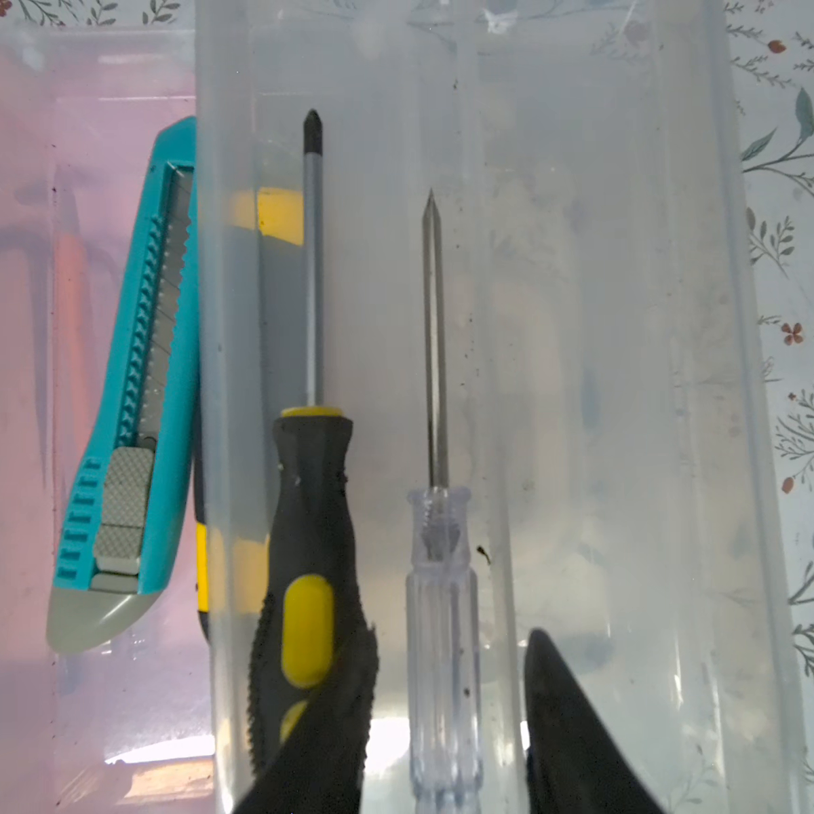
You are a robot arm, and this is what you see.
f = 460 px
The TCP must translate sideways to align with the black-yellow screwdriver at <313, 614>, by 27 millimeters to the left.
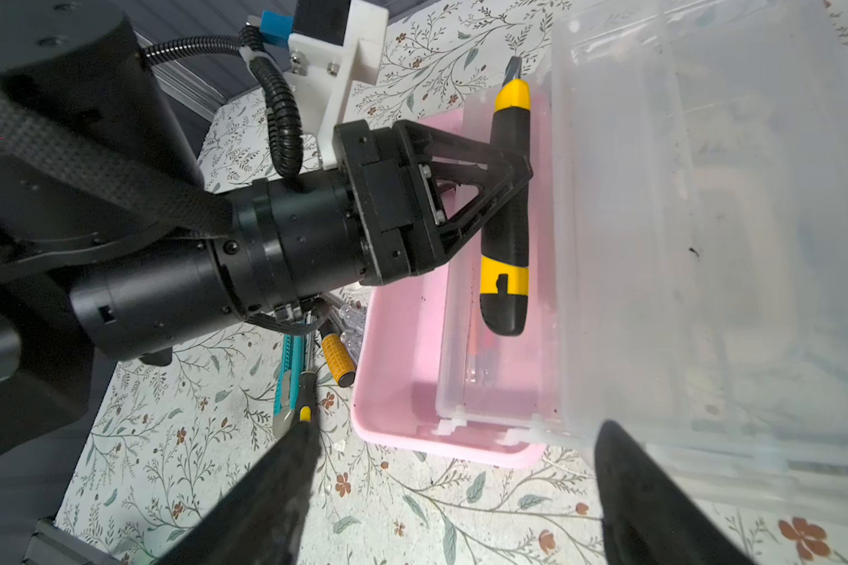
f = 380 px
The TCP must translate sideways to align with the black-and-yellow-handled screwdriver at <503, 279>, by 27 millimeters to the right.
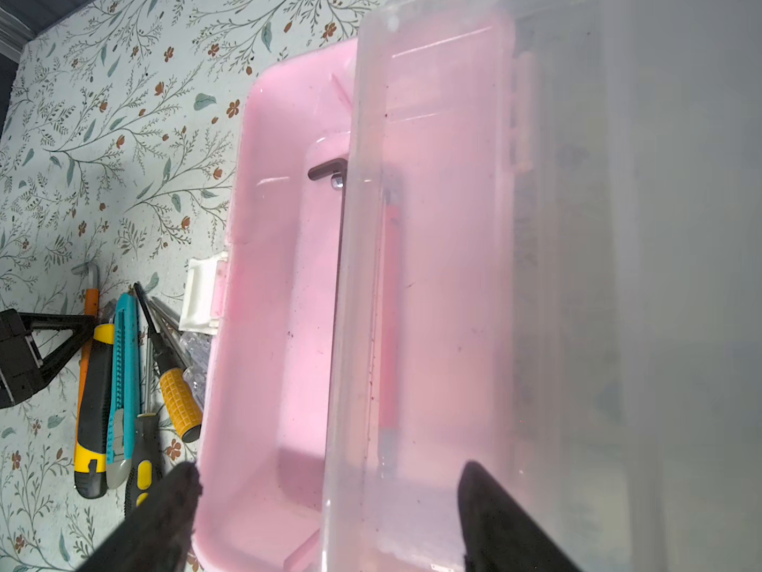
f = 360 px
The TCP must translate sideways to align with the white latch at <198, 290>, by 88 millimeters to the left.
